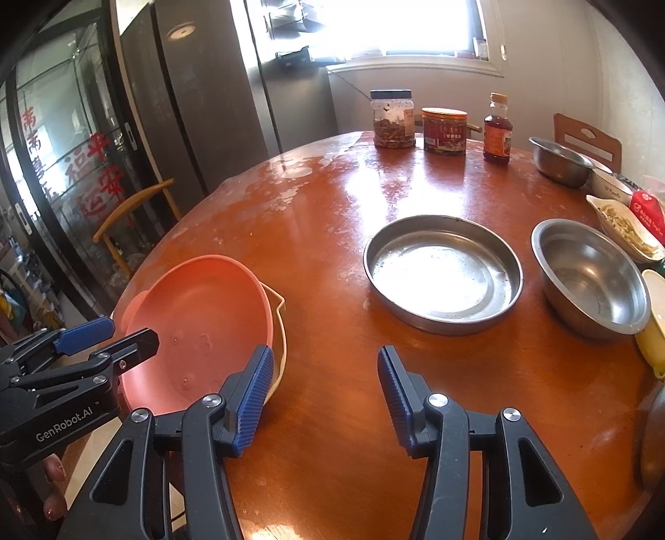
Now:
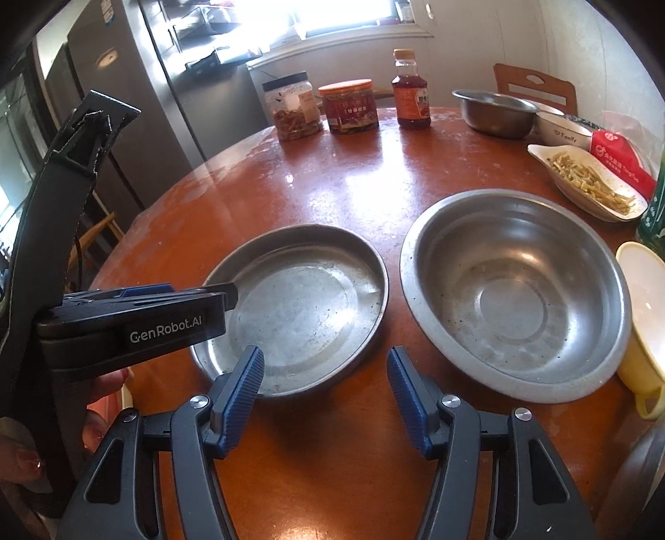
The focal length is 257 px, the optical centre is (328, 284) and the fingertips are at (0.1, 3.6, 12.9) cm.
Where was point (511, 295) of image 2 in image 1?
[578, 292]
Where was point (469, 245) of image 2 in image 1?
[553, 255]
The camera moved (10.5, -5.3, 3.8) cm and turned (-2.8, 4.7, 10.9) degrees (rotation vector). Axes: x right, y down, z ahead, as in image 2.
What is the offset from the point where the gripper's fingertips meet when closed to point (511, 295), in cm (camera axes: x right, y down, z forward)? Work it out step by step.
Match in image 1: (578, 292)
Lens distortion: too large to triangulate
Depth by eye: about 13.8 cm
Right of the camera: about 12.1 cm
Down from the camera: about 0.7 cm
Offset = (right, down, depth) - fingertips = (12.1, 0.7, 13.8) - (0.1, 3.6, 12.9) = (12.0, -2.9, 0.9) cm
If I closed now, would that point be between the fingertips? no
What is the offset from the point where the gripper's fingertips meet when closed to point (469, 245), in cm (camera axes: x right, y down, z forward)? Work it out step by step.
Match in image 1: (553, 255)
Lens distortion: too large to triangulate
Depth by eye: about 15.4 cm
Right of the camera: about 9.5 cm
Down from the camera: about -2.7 cm
Offset = (right, down, depth) - fingertips = (9.5, -2.7, 15.4) - (0.1, 3.6, 12.9) = (9.4, -6.3, 2.5) cm
If I closed now, would that point be between the fingertips? no
